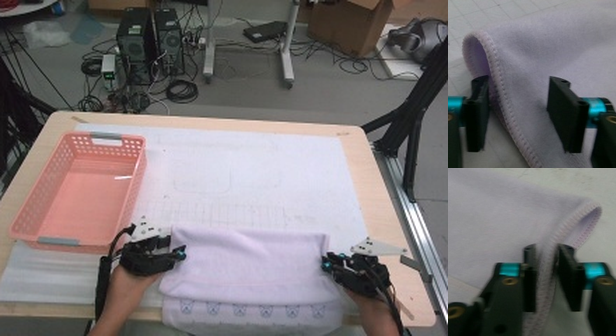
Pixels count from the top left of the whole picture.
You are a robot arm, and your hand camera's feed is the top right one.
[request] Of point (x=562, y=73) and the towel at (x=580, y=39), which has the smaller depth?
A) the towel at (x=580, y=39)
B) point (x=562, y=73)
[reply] B
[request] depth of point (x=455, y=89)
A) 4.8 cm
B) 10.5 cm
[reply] B
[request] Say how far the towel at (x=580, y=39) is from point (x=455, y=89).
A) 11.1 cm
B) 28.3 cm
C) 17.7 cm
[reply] A
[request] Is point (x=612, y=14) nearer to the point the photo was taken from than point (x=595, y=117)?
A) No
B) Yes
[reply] A
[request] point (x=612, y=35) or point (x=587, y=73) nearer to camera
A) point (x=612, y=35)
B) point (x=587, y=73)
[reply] B
